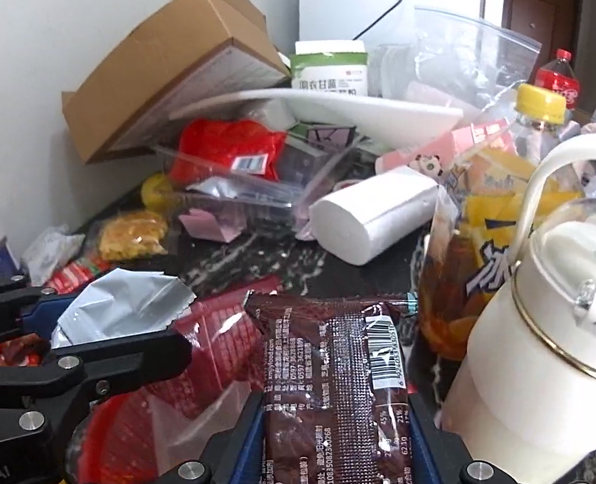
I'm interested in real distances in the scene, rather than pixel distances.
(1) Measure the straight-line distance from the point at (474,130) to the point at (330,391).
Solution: It comes to 378 millimetres.
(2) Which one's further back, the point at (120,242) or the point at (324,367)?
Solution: That would be the point at (120,242).
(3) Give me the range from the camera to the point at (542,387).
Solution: The point at (542,387) sits about 106 millimetres away.
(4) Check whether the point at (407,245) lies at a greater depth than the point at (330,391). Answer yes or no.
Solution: yes
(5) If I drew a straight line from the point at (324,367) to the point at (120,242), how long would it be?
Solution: Roughly 339 millimetres in a straight line.
